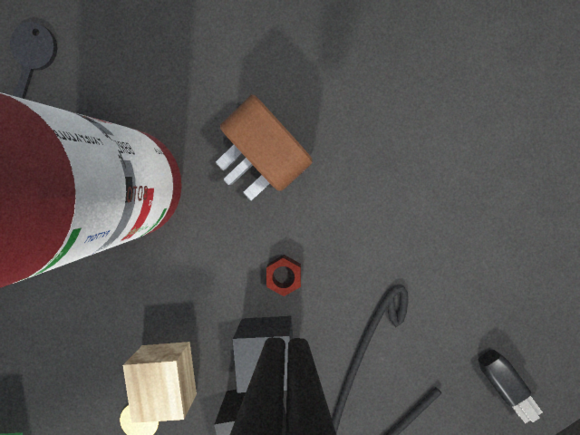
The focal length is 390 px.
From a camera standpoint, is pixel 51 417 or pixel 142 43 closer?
pixel 142 43

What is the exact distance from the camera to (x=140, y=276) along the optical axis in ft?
0.77

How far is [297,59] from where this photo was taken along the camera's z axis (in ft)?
0.72

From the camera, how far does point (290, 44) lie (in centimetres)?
21.8

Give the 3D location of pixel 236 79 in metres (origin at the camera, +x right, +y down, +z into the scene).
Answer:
(-0.030, -0.078, 0.221)

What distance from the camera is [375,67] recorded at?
217 mm

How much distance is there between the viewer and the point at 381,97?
21.9 cm

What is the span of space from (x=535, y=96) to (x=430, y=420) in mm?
196

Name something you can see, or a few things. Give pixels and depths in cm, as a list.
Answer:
- bottle (75, 187): 12.4 cm
- coin (138, 427): 24.4 cm
- nut (279, 285): 22.5 cm
- plug (261, 148): 18.1 cm
- block (253, 344): 20.6 cm

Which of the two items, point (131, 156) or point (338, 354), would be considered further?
point (338, 354)

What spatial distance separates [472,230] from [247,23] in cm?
17.2

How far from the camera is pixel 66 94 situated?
8.89 inches

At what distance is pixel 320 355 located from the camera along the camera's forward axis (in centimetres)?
23.6

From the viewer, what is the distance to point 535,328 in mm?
229

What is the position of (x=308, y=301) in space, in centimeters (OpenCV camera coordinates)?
(1.1, 5.0, 23.3)

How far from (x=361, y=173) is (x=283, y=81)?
0.07m

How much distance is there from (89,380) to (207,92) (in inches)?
7.46

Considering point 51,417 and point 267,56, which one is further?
point 51,417
